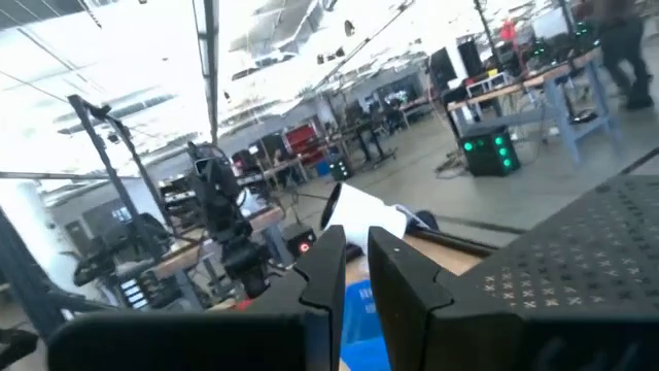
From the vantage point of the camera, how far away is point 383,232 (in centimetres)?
9.8

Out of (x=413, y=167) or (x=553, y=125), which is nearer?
(x=553, y=125)

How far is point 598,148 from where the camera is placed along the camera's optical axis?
2978mm

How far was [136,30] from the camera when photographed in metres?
3.515

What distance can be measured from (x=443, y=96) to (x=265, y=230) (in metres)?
2.718

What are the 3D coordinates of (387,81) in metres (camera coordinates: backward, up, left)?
(-5.200, 1.579, -0.925)

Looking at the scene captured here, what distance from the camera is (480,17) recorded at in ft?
11.775

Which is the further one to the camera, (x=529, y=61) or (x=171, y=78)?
(x=171, y=78)

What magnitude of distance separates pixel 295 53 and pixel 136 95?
229.9 centimetres

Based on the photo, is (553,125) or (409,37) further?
(409,37)

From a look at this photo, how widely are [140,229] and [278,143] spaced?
3046mm

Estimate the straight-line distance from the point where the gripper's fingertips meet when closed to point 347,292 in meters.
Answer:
0.442

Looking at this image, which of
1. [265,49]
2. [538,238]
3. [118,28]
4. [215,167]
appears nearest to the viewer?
[538,238]

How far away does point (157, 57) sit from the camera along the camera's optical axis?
4.105m

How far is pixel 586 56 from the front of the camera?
2.917 metres

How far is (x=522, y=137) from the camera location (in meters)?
3.636

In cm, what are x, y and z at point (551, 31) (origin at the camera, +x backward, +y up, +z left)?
(-324.9, 149.0, -219.1)

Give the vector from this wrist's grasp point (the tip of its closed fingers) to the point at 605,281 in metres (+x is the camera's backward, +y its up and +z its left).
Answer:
(-0.084, -0.039, -0.151)

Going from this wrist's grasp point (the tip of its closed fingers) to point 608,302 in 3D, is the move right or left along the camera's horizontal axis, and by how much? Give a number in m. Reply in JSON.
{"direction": "right", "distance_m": 0.140}

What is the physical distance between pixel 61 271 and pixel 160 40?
9.394 feet

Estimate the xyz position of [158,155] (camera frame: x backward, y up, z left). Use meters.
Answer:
(-4.644, 0.394, 2.377)

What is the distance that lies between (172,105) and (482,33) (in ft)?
13.319

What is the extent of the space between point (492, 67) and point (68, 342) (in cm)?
393.3

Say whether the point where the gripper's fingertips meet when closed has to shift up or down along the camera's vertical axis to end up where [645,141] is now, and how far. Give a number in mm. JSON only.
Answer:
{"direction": "up", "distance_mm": 358}

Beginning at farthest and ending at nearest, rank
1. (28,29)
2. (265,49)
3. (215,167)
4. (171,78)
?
1. (265,49)
2. (171,78)
3. (28,29)
4. (215,167)

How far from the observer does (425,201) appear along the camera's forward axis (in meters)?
3.626

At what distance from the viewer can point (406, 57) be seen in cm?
517.9
